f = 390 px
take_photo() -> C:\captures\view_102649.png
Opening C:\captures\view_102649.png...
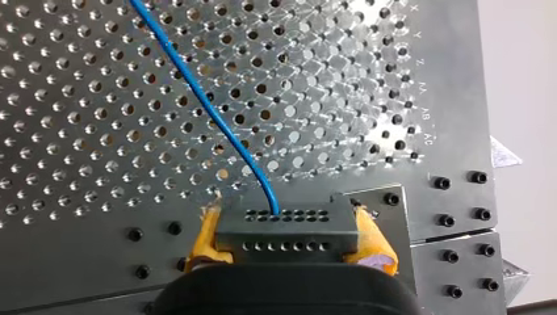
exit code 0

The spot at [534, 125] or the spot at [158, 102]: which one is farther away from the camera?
The spot at [534, 125]

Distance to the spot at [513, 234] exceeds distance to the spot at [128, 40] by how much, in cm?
Roughly 7.0 cm

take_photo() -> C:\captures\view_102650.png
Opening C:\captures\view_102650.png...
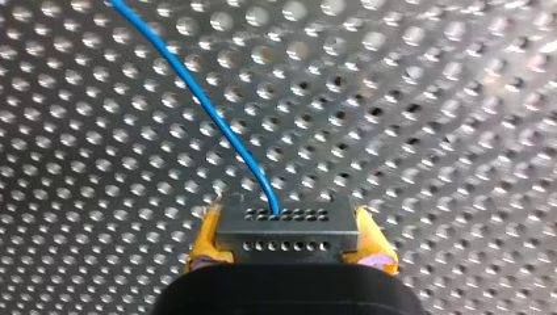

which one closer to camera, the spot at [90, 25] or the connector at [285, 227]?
The connector at [285, 227]

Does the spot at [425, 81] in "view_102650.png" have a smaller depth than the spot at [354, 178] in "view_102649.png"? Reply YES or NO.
YES

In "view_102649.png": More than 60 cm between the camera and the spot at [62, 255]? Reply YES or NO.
NO

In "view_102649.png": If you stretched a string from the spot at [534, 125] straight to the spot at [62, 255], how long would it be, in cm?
Roughly 40.6 cm

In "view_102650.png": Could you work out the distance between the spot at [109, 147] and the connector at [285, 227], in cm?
Roughly 18.4 cm

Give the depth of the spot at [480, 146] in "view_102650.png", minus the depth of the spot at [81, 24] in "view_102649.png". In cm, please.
-6.6 cm

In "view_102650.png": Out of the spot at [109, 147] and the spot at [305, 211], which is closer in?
The spot at [305, 211]

